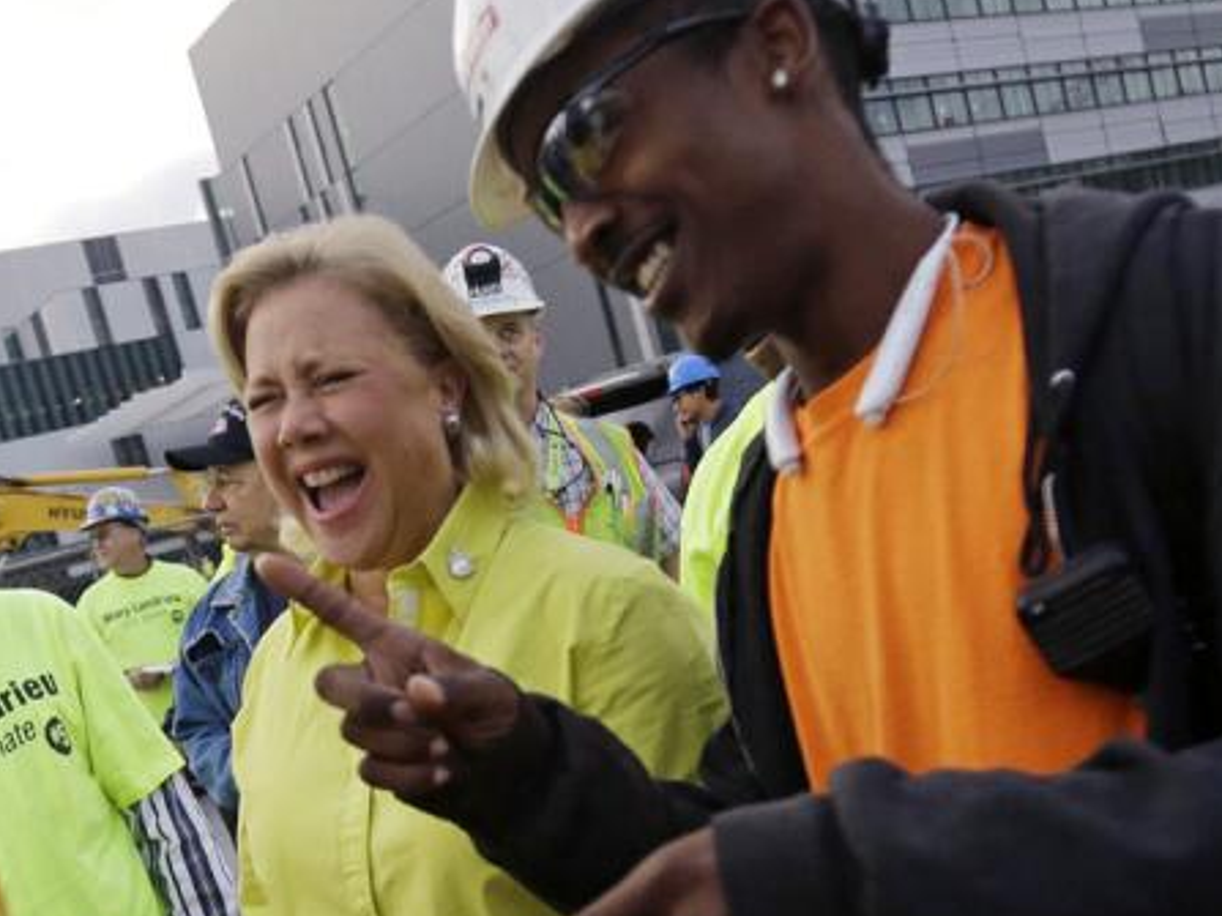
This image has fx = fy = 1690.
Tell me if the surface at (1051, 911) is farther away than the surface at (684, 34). no
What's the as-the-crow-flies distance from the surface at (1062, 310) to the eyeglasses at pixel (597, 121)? 0.286 m
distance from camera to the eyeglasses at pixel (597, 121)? 0.974 m
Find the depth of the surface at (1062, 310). 0.853 m
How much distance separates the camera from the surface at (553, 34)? 0.959 m
